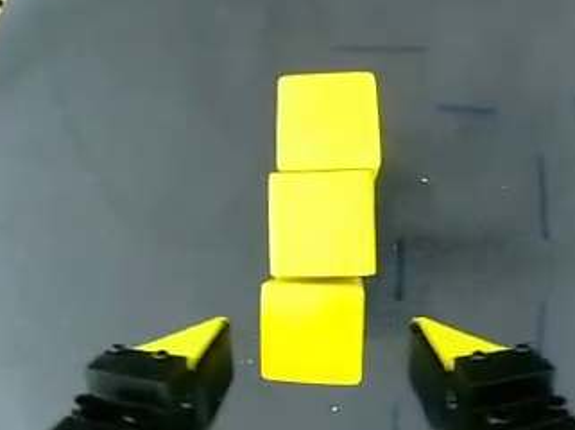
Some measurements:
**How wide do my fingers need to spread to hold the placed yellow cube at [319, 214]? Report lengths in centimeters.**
To fit around the placed yellow cube at [319, 214], the fingers should spread 2.9 cm.

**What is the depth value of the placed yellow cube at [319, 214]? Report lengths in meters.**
Along the camera's viewing axis, the placed yellow cube at [319, 214] is 0.107 m out.

